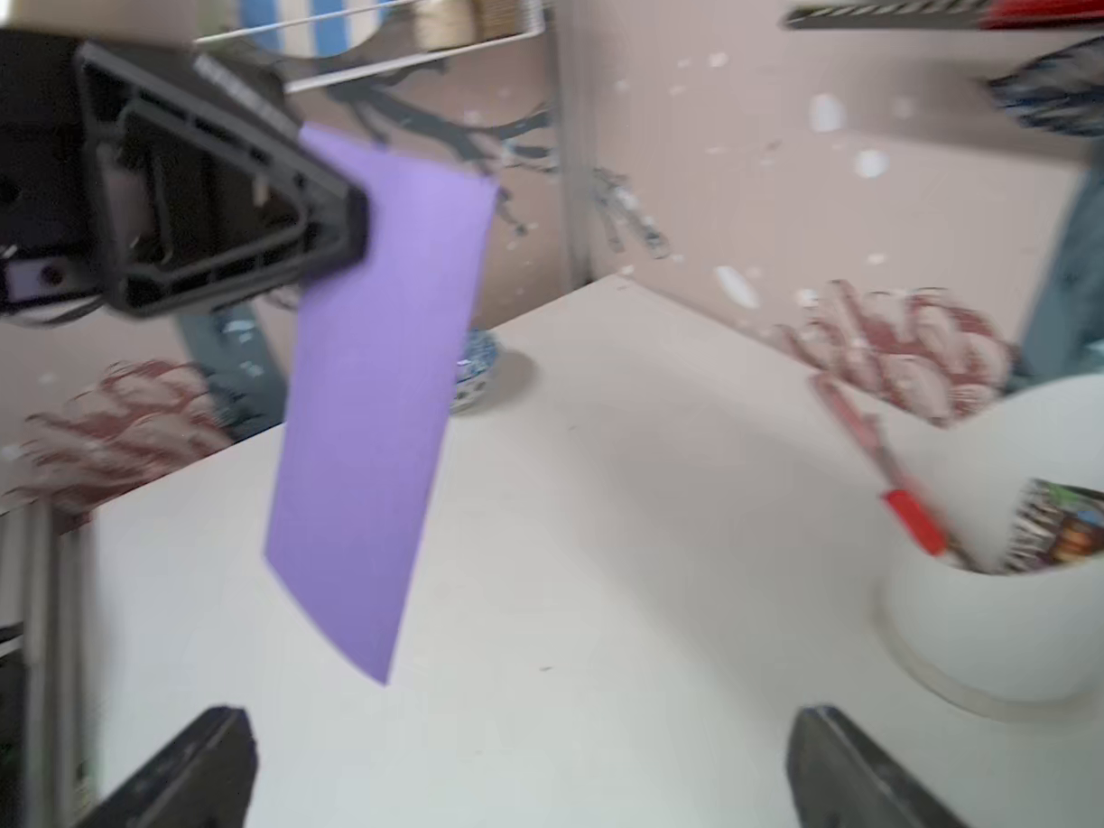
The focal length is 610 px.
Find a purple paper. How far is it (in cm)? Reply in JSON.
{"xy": [385, 318], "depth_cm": 14.0}
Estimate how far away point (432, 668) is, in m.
0.439
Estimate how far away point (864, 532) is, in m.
0.483
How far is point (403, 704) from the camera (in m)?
0.421
